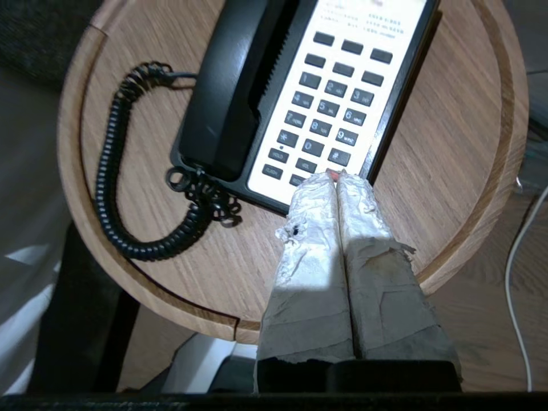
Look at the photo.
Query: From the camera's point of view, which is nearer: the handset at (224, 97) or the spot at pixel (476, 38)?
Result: That's the handset at (224, 97).
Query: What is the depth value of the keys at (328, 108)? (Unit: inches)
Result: The keys at (328, 108) sits about 10.4 in away.
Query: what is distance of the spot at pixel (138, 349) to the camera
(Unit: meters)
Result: The spot at pixel (138, 349) sits about 0.903 m away.
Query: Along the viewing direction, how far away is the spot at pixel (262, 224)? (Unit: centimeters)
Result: Estimated at 30.3 cm.
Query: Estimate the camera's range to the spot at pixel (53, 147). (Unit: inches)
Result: Roughly 22.1 in from the viewpoint.
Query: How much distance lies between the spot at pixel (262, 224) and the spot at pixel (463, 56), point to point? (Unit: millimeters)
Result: About 218 mm, straight-line.
